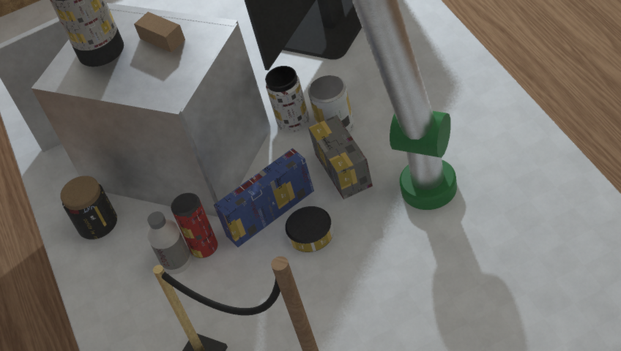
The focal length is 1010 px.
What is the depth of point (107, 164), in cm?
192.0
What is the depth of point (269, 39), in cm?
199.5
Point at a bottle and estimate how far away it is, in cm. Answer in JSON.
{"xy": [168, 243], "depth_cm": 177.6}
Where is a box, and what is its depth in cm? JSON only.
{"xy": [160, 31], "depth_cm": 179.3}
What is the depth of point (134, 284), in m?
1.84
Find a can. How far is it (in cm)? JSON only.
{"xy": [309, 229], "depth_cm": 180.7}
